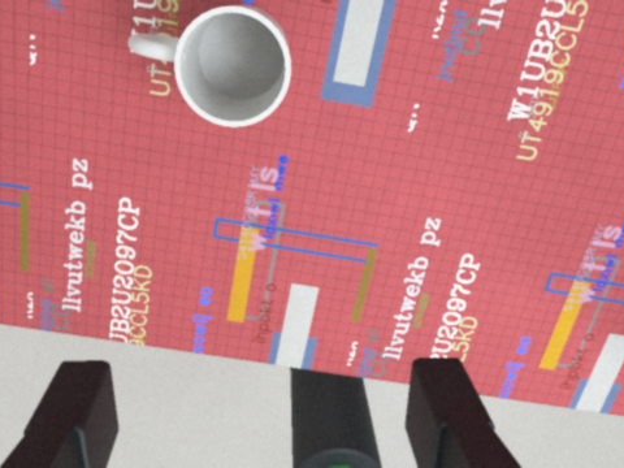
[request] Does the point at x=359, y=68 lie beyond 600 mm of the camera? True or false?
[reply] False
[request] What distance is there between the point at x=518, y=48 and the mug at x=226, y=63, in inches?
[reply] Roughly 8.5 in in a straight line.
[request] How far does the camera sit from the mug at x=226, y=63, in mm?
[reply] Roughly 422 mm.
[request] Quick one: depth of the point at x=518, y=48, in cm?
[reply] I'd say 43.3 cm.
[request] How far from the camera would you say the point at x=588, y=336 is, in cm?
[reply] The depth is 53.2 cm.
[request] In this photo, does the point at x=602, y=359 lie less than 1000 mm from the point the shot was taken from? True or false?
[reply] True
